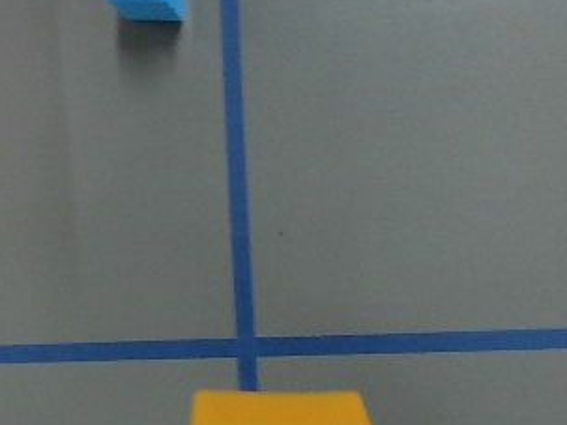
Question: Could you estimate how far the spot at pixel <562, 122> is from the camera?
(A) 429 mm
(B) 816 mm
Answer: (A)

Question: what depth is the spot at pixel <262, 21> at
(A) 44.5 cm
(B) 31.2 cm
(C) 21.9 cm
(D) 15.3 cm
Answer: (A)

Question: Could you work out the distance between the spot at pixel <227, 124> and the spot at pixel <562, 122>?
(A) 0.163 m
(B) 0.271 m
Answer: (A)

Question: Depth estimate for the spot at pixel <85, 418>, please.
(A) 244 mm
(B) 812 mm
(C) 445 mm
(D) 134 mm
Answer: (C)

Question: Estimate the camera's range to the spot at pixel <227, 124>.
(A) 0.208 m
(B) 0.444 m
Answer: (B)

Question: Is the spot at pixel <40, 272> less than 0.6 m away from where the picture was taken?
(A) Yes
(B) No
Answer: (A)

